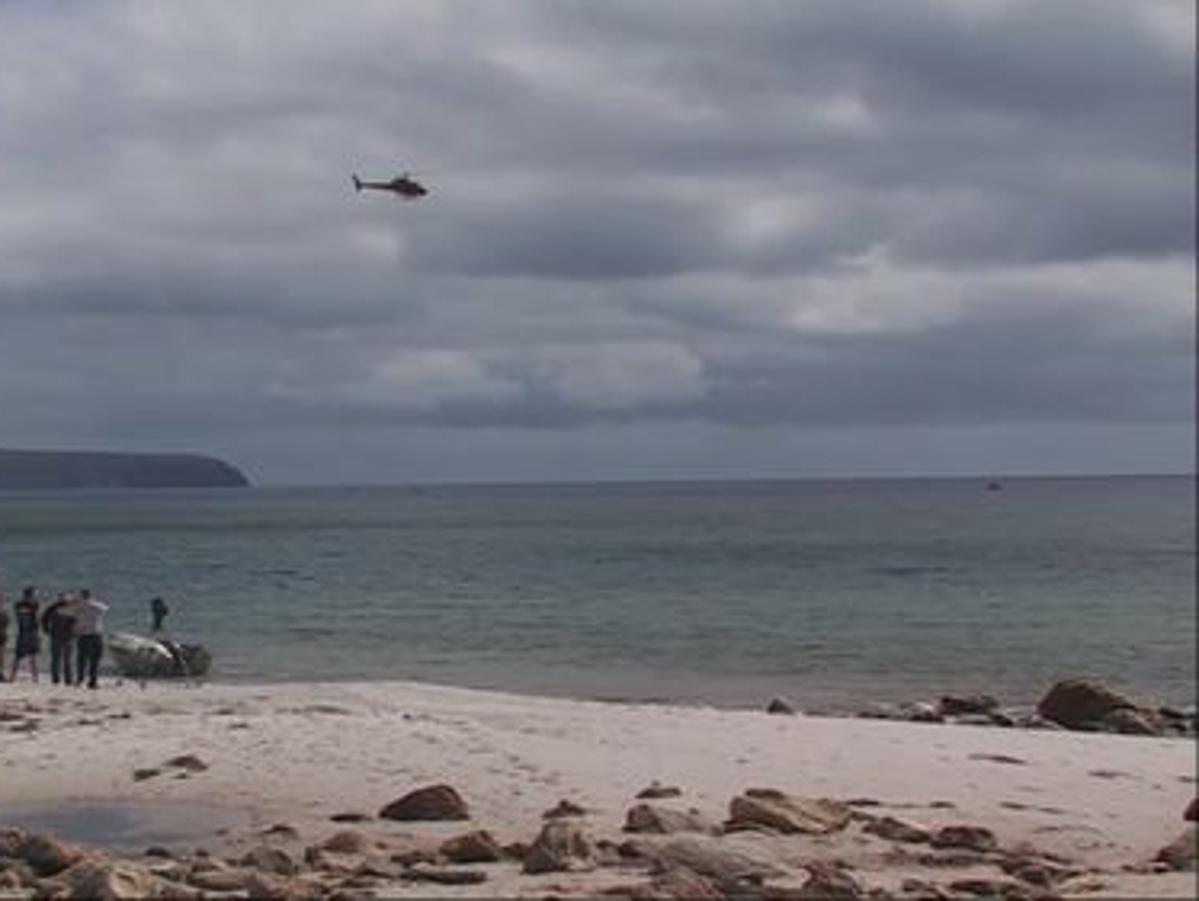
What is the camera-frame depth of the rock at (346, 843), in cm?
1442.2
